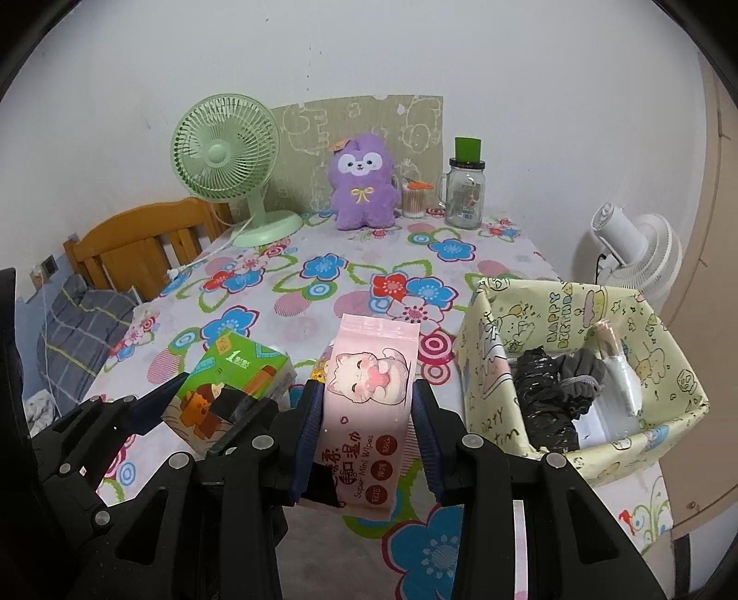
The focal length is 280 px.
### Estimate how far from the lens the spot at pixel (x=289, y=158) is. [metres]
about 0.600 m

### What depth does the camera see the spot at pixel (x=340, y=84) at in metres?
about 0.480 m

### How far away from the viewer does the spot at pixel (x=551, y=339) sit in metres?
about 0.232 m

### Which is more close to camera, the spot at pixel (x=214, y=235) or the spot at pixel (x=379, y=421)?
the spot at pixel (x=379, y=421)

### Camera distance of the spot at pixel (x=584, y=330) in metres?
about 0.222 m

